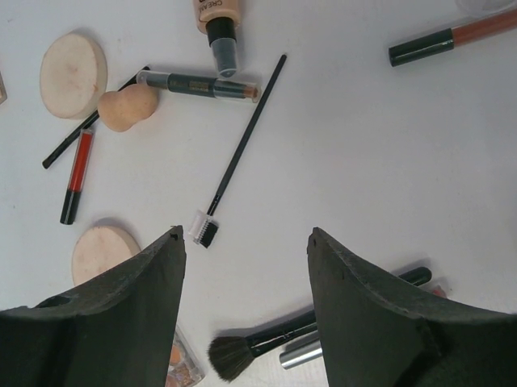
Calling sorted(objects, key=lambda o: o.y) on pixel coordinates with y pointing down, which is first, the tan bottle at pixel (x=212, y=24) or the thin black spoolie brush at pixel (x=205, y=226)? The tan bottle.
Which of the thin black spoolie brush at pixel (x=205, y=226) or the tan bottle at pixel (x=212, y=24) leaves more empty space between itself and the bottom of the image? The tan bottle.
